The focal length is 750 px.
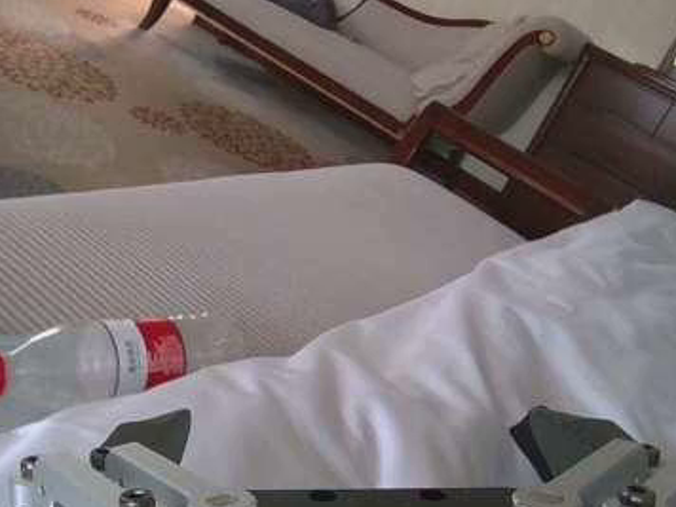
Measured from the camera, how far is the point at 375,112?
301.1 cm

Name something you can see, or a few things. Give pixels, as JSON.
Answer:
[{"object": "plastic water bottle", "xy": [75, 359]}]

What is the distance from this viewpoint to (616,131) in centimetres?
286.5

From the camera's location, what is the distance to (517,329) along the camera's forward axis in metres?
0.570

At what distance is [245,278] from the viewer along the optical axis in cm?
84.1

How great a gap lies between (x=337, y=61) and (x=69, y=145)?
53.85 inches

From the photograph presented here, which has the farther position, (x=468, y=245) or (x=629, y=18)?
(x=629, y=18)

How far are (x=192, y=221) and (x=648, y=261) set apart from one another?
0.623 m

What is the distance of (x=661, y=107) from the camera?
2.784 metres

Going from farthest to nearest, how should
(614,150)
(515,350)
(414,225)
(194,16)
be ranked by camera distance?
(194,16) → (614,150) → (414,225) → (515,350)

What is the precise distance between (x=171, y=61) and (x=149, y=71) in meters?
0.283

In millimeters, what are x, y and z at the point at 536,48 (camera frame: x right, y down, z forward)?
(725, -752, 2747)

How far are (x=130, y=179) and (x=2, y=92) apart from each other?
49.3cm

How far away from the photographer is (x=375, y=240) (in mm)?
1143

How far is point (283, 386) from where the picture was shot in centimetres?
35.8

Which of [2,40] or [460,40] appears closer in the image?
[2,40]

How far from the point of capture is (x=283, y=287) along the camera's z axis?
2.822ft

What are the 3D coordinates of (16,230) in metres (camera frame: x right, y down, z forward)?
(-0.305, -0.022, 0.702)
